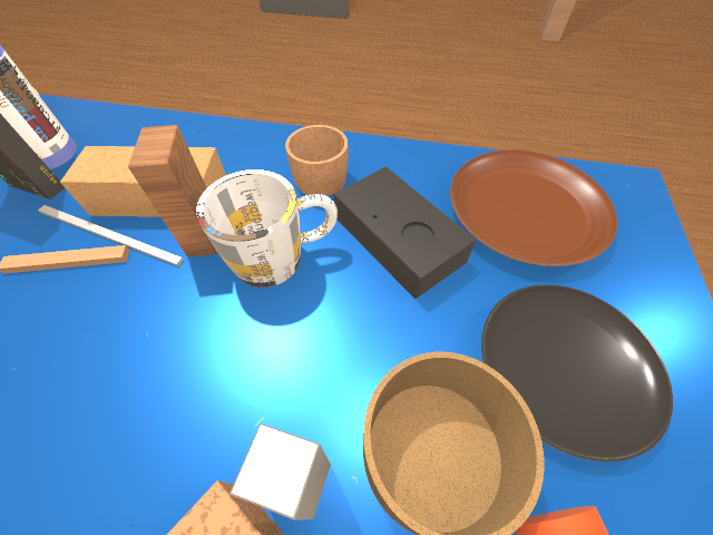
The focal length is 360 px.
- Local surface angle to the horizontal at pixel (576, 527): 2°
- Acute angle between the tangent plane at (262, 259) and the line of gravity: 4°
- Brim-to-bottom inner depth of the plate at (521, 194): 0.5 in
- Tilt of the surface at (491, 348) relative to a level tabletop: 27°
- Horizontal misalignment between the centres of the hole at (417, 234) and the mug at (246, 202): 5.5 in
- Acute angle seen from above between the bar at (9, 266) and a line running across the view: 7°
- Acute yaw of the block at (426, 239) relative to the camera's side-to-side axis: 53°
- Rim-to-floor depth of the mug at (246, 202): 2.9 in
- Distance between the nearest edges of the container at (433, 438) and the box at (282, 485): 0.9 in
